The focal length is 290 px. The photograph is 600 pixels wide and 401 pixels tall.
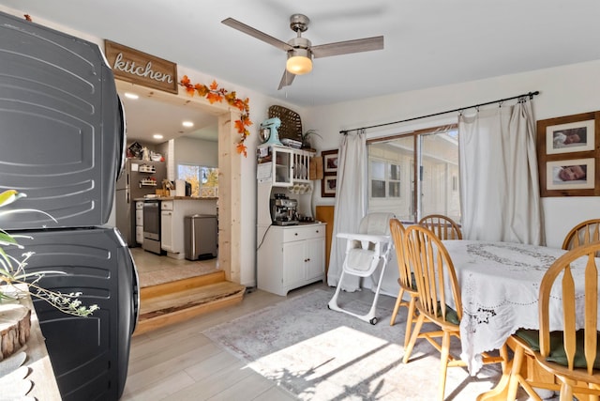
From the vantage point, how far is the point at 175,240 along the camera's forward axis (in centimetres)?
454

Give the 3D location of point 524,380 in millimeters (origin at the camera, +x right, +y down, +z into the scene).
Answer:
(1077, 863, 1386)

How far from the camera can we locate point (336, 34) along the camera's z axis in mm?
2277

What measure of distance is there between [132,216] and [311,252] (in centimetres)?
401

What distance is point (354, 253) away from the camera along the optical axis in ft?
9.73

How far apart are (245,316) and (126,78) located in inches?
95.0

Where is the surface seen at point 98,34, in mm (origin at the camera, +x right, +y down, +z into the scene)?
(-1620, -1337, 2328)

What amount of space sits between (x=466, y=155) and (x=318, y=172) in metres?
1.81

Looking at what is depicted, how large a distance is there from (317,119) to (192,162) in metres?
3.45

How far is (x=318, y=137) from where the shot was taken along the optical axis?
4.26 metres

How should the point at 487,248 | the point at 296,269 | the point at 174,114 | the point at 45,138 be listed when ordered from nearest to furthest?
the point at 45,138 → the point at 487,248 → the point at 296,269 → the point at 174,114

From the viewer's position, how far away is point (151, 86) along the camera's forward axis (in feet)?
8.82

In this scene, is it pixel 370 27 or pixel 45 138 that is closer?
pixel 45 138

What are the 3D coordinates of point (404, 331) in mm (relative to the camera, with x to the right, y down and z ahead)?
(913, 1139, 2525)

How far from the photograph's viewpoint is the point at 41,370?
581 millimetres

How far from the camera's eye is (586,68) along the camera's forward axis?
256 centimetres

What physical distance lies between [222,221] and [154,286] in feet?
3.37

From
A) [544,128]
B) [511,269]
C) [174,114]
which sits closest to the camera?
[511,269]

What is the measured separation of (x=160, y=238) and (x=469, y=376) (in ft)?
15.1

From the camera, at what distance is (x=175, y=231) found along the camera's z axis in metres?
4.52

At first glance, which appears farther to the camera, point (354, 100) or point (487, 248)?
point (354, 100)

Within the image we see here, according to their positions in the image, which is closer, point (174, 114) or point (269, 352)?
point (269, 352)

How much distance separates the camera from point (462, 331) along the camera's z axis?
146 centimetres
